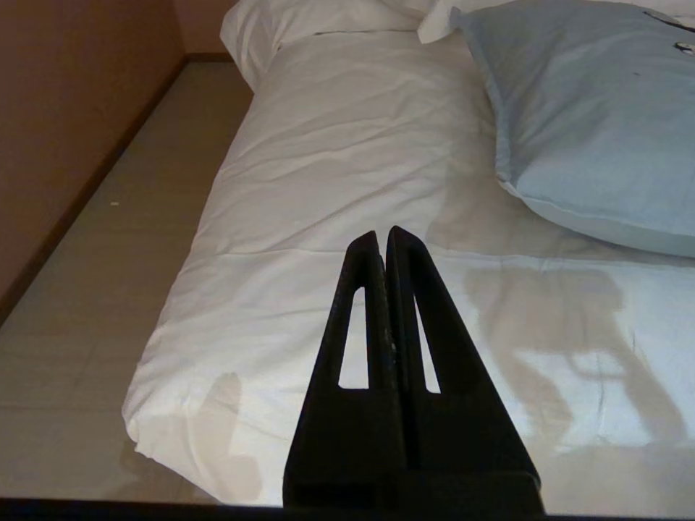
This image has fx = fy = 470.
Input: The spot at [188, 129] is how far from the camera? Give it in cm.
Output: roughly 179.6 cm
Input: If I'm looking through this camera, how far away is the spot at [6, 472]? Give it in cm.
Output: roughly 95.5 cm
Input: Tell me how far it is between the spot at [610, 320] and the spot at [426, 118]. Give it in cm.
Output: roughly 40.5 cm
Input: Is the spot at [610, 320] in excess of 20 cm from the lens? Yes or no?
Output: yes
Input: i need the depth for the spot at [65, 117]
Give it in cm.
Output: roughly 142.1 cm
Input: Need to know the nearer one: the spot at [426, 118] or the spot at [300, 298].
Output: the spot at [300, 298]
